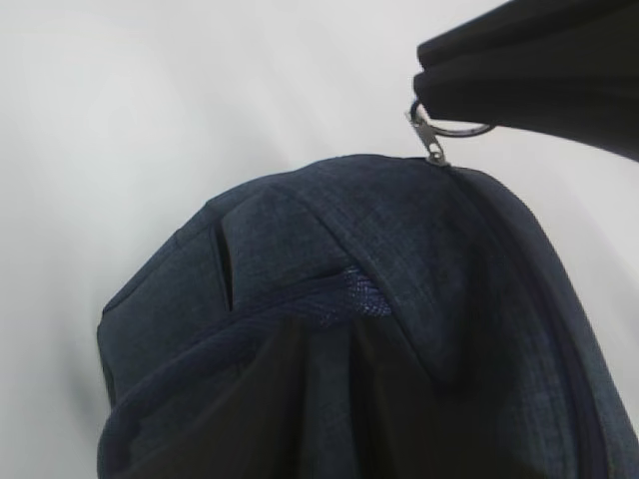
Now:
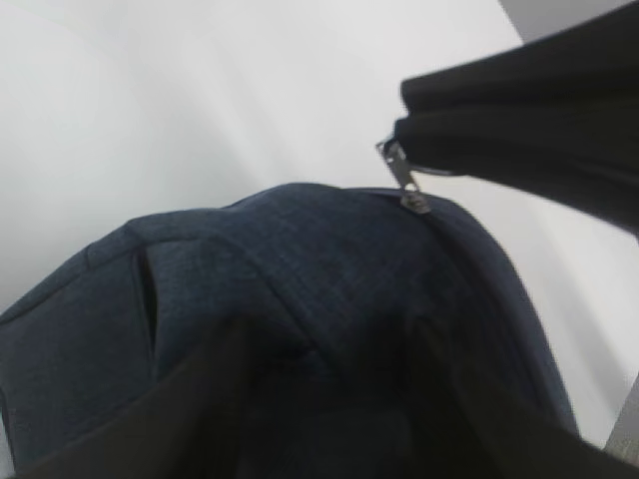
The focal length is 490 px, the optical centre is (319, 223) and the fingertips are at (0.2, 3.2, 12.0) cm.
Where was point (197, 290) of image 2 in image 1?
[262, 229]
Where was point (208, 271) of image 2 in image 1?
[269, 213]
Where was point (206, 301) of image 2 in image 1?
[269, 236]
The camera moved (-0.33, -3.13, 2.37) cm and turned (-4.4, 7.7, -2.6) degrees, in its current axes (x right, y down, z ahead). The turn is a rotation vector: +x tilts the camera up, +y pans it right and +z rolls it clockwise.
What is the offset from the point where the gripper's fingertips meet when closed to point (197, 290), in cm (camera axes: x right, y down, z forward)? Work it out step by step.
Match in image 1: (262, 229)
Lens distortion: small
With the camera's turn undone = (262, 229) rotated by (4.4, -7.7, 2.6) degrees = (194, 187)
Shift in y = 187 - 290 = -103 px
Pixels from centre = 187 - 223 = -36 px
Depth = (focal length * move down - pixels from centre * move ahead) / shift = (490 * (-3.13) - (-36) * 2.37) / (-103) = (-1533.7 - (-85.32)) / (-103) = -1448.38 / (-103) = 14.1 cm
Right of the camera = (x - centre x) * depth / focal length = (197 - 319) * 14.1 / 490 = -3.5 cm
Down from the camera = (y - centre y) * depth / focal length = (290 - 223) * 14.1 / 490 = 1.9 cm
From the fingertips = (right, down, depth) - fingertips = (-3.5, 1.9, 14.1) - (0.2, 3.2, 12.0) = (-3.7, -1.3, 2.1) cm
Would the fingertips close on that exact spot? no
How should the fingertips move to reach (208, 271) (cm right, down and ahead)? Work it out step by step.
Match in image 1: (269, 213)
Lens distortion: small
With the camera's turn undone = (269, 213) rotated by (4.4, -7.7, 2.6) degrees = (202, 171)
Shift in y = 171 - 271 = -100 px
Pixels from centre = 171 - 223 = -52 px
Depth = (focal length * move down - pixels from centre * move ahead) / shift = (490 * (-3.13) - (-52) * 2.37) / (-100) = (-1533.7 - (-123.24)) / (-100) = -1410.46 / (-100) = 14.1 cm
Right of the camera = (x - centre x) * depth / focal length = (208 - 319) * 14.1 / 490 = -3.2 cm
Down from the camera = (y - centre y) * depth / focal length = (271 - 223) * 14.1 / 490 = 1.4 cm
From the fingertips = (right, down, depth) - fingertips = (-3.2, 1.4, 14.1) - (0.2, 3.2, 12.0) = (-3.4, -1.8, 2.1) cm
Would the fingertips close on that exact spot? no
